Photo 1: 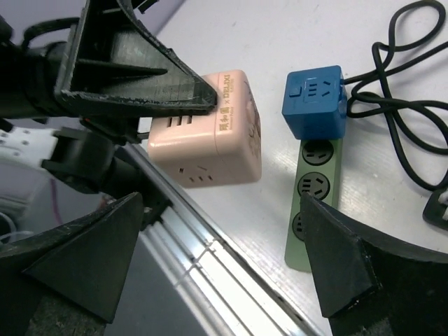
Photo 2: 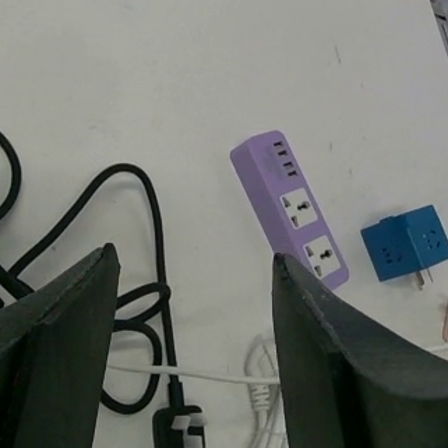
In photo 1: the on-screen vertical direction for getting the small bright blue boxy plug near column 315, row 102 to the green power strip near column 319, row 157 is down
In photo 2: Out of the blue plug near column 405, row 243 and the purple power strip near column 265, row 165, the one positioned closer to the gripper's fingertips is the purple power strip.
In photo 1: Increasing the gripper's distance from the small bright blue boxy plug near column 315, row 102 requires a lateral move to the left.
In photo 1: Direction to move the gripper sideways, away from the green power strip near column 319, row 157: left.
